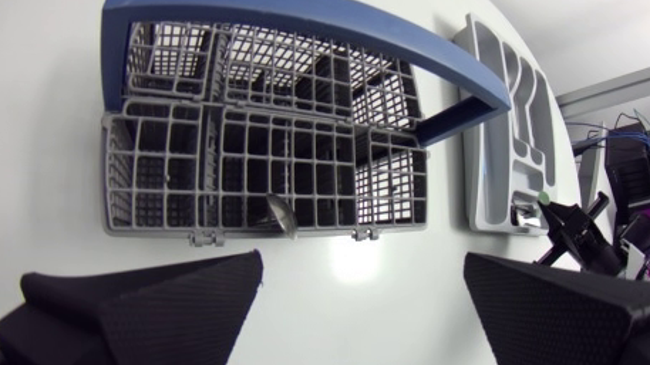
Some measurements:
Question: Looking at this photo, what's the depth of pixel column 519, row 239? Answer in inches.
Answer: Close to 19.6 in.

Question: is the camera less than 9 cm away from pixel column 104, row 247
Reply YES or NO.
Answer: NO

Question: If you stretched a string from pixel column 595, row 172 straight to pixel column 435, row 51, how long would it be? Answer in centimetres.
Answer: The distance is about 118.5 cm.

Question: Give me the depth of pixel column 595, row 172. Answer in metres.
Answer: Approximately 0.864 m.

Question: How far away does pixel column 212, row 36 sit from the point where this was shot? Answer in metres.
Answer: I'd estimate 0.179 m.

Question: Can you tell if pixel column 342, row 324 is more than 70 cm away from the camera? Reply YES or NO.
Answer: NO

